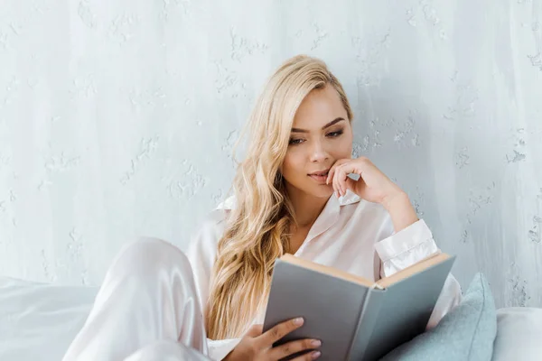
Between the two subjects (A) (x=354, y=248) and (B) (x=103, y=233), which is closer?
(A) (x=354, y=248)

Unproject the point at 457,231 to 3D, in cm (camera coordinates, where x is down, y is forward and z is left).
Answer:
(13, 164, -48)

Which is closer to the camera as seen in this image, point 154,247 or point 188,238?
point 154,247

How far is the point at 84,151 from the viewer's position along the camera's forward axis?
1879 millimetres

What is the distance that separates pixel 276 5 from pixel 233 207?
554mm

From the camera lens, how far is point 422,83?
1.63m

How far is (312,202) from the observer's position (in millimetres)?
1638

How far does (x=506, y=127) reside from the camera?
1584 millimetres

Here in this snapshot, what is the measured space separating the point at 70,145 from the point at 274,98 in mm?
707

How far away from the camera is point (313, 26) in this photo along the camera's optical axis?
5.56ft

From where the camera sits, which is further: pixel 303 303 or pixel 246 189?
pixel 246 189

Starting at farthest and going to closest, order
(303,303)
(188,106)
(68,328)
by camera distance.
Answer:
(188,106) > (68,328) > (303,303)

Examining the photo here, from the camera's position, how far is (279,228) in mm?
1616

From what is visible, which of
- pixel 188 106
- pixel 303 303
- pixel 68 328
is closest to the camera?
pixel 303 303

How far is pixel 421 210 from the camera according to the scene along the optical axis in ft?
5.45

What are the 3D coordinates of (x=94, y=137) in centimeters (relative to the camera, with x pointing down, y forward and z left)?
(-13, 187, 52)

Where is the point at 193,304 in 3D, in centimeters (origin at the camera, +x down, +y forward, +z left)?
(24, 121, 15)

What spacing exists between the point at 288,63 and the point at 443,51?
400mm

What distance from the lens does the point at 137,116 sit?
1.83 meters

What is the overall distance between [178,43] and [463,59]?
2.54 feet

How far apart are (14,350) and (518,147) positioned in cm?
127

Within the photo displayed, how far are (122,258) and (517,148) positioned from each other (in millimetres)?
1003

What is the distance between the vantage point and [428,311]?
117 centimetres
